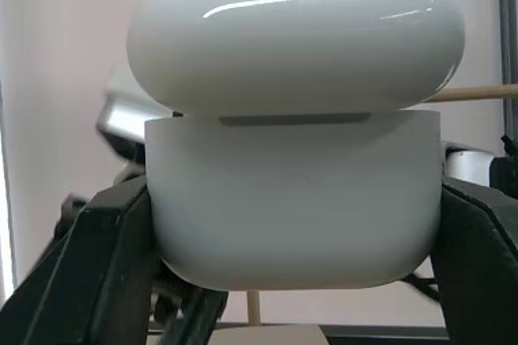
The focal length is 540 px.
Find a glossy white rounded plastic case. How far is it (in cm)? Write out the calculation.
Location: (369, 42)
Endpoints: (128, 50), (462, 39)
Apparent span = √((462 − 128)² + (50 − 39)²) = 334 px
Real span ≈ 4.8 cm
Depth = focal length × real span ÷ apparent span = 540 × 4.8 ÷ 334 = 7.8 cm
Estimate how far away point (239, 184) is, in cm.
8.8
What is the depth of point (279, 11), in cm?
7.3
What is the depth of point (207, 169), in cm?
8.8
